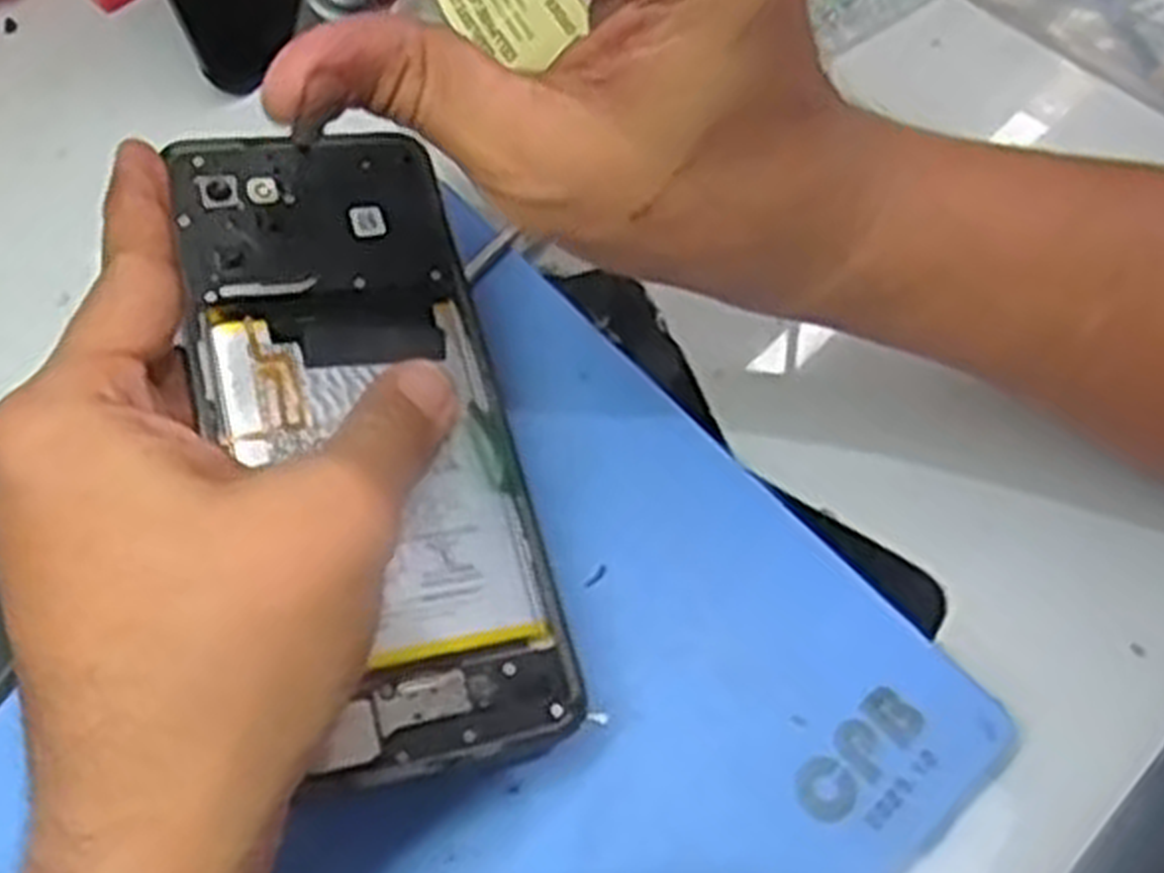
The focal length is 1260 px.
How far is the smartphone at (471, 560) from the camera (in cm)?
30.8
